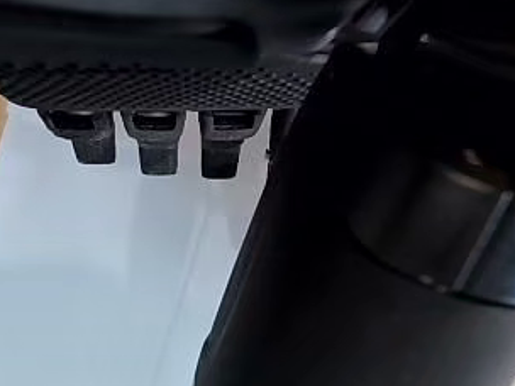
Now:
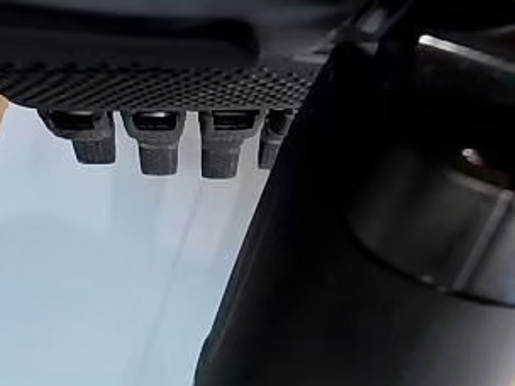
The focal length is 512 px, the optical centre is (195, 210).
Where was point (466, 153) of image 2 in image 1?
on the gripper
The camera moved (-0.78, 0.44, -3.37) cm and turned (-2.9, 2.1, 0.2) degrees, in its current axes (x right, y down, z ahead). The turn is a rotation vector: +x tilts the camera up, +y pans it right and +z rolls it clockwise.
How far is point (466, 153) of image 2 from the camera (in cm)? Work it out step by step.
In image 1: it moves with the camera, so can't triangulate
Estimated depth ≈ 5.6 cm
